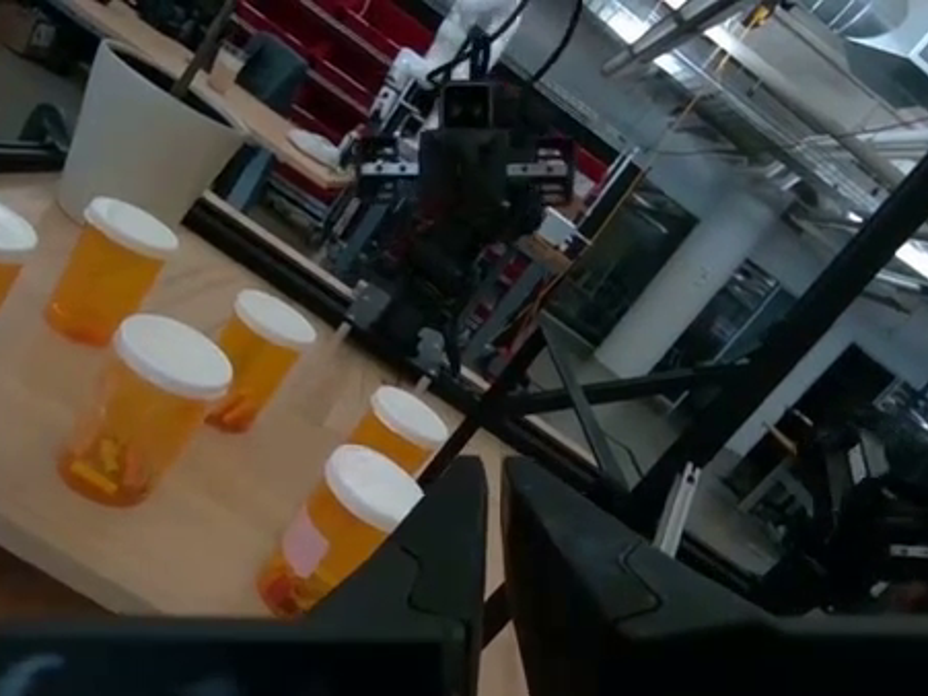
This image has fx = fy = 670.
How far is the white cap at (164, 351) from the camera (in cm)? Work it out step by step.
True span: about 4.5 cm
Endpoints: (118, 328), (230, 385)
Span in pixels = sqrt((230 - 118)^2 + (385 - 328)^2) = 126 px
Distance from the camera = focal length * true span / span in pixels = 670 * 4.5 / 126 = 23.9 cm
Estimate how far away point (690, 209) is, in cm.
442.9
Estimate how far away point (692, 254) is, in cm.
447.5
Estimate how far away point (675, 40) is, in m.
4.131
